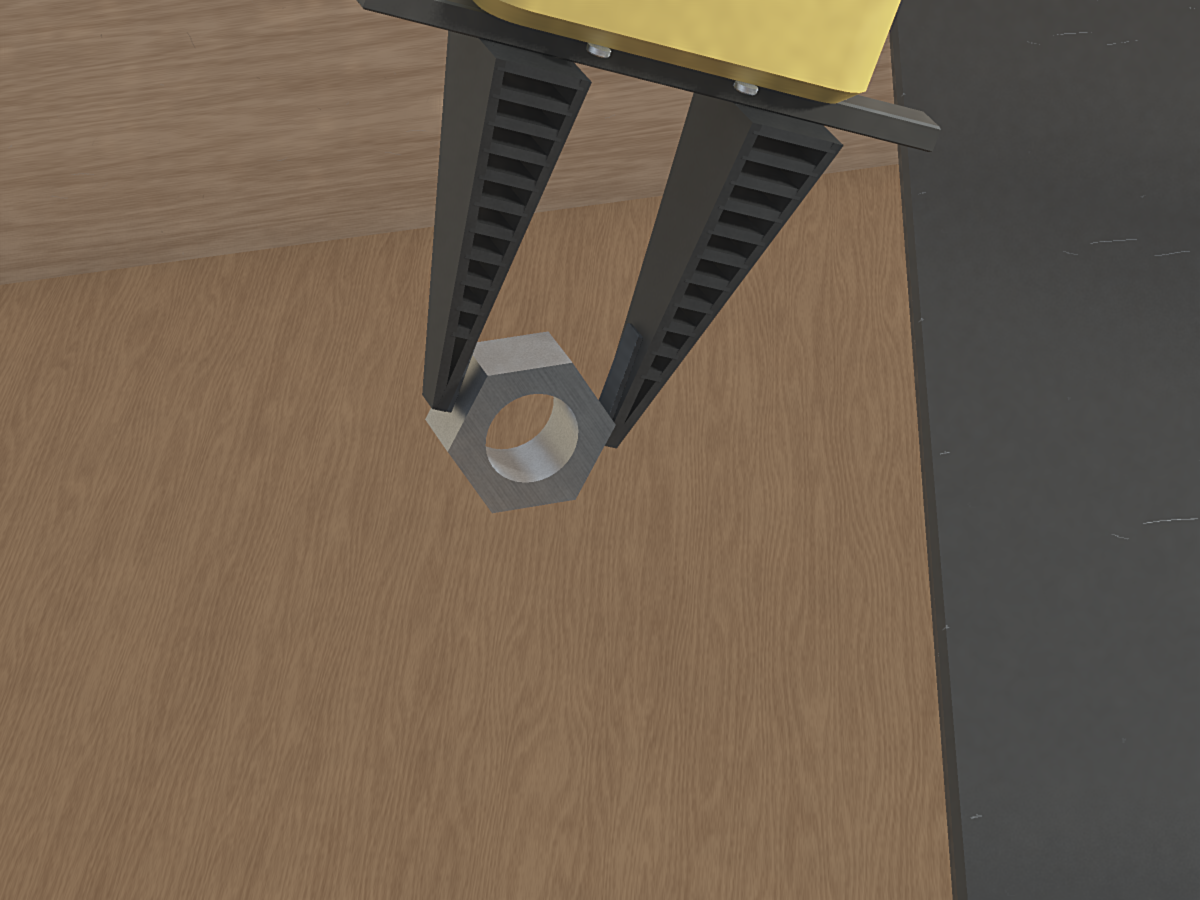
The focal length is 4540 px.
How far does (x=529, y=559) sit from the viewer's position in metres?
2.786

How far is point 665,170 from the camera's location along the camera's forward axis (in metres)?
3.418

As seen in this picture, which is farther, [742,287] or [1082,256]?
[742,287]

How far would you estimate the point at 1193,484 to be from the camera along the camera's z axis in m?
1.122

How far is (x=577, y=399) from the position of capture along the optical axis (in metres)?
0.951

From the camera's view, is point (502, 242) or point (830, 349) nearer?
point (502, 242)

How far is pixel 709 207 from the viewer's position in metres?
0.939

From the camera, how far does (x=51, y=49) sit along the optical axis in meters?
3.266

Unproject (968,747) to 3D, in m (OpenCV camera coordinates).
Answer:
(0.080, 0.065, 0.990)

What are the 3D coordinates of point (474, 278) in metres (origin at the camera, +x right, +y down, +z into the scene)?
(-0.026, -0.035, 0.932)

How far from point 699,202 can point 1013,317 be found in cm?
31.0

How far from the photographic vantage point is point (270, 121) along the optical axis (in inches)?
130.95

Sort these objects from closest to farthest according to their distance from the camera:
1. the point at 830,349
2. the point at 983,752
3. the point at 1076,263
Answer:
the point at 983,752
the point at 1076,263
the point at 830,349

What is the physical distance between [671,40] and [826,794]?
61.79 inches

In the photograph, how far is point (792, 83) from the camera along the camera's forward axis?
36.70 inches

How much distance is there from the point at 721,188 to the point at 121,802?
1609mm

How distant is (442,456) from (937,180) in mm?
1616
